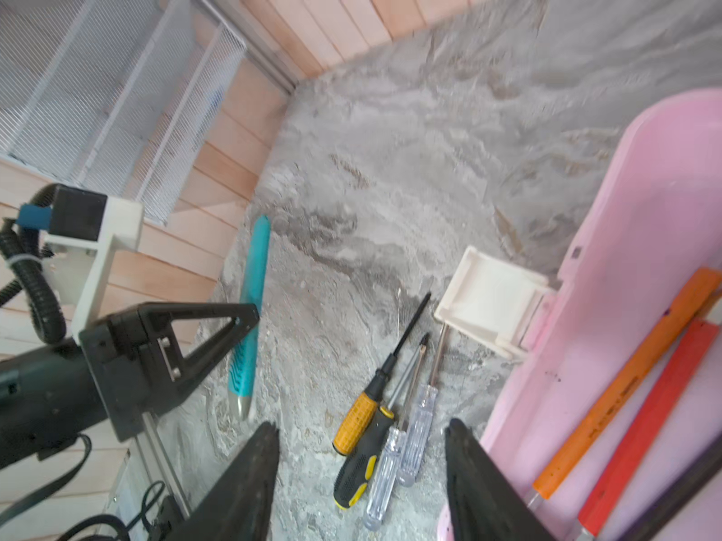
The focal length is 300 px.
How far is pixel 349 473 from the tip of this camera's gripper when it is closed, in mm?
202

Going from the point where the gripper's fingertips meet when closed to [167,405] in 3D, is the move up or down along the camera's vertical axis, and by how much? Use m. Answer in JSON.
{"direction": "down", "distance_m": 0.032}

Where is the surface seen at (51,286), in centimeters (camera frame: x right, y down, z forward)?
(-19.1, 0.9, 18.3)

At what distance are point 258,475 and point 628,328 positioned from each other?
22.9cm

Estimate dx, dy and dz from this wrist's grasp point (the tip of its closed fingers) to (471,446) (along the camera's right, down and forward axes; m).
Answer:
(0.032, -0.006, -0.016)

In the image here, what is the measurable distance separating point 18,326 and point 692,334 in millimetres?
786

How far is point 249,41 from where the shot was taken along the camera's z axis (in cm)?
59.7

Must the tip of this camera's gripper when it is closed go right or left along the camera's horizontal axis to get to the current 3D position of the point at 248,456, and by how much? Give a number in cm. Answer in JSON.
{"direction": "left", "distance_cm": 2.6}

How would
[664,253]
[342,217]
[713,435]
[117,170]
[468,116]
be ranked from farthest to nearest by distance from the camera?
[117,170], [342,217], [468,116], [664,253], [713,435]

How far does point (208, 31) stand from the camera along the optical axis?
0.531 m

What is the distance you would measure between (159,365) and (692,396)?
1.017ft

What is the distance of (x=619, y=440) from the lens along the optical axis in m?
0.183

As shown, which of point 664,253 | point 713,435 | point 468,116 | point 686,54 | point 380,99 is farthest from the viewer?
point 380,99

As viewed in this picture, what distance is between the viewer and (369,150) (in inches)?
16.63

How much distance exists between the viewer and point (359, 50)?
55.2cm

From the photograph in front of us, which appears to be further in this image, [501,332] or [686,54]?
[686,54]

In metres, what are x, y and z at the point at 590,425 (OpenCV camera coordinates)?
(0.137, 0.087, 0.186)

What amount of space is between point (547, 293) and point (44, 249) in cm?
30.3

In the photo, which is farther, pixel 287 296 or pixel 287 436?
pixel 287 296

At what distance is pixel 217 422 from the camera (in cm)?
44.2

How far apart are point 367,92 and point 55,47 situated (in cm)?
45.6

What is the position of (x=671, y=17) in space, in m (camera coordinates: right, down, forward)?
(0.243, -0.186, 0.239)

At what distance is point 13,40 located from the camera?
1.290 feet

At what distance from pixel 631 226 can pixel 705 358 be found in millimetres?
84

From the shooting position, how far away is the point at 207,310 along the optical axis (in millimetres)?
216

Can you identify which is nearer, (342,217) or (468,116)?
(468,116)

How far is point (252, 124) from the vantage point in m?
0.668
